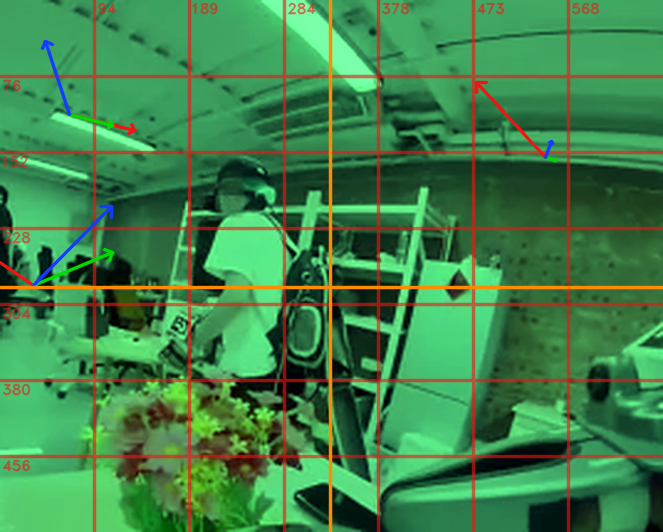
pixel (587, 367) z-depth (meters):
2.37
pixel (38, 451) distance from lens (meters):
1.43
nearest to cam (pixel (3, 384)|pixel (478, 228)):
pixel (3, 384)
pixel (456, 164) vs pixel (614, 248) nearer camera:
pixel (614, 248)
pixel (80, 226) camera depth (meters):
4.99
